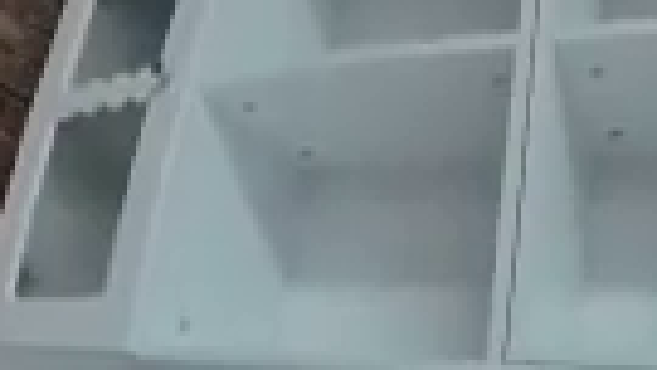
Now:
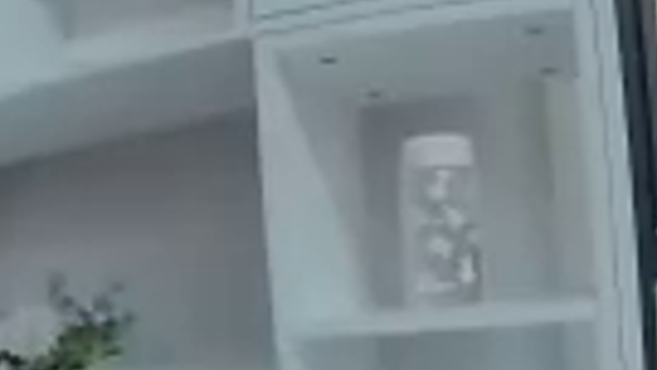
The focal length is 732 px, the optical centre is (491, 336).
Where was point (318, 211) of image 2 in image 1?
out of view
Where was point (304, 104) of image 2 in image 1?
out of view
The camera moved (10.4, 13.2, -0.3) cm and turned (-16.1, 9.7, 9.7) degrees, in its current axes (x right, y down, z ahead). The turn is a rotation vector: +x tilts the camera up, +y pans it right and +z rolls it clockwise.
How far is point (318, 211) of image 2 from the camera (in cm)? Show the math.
Match in image 1: out of view, so can't triangulate
Estimated depth ≈ 66.7 cm
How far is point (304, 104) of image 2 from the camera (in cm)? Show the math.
Match in image 1: out of view, so can't triangulate
Estimated depth ≈ 64.2 cm
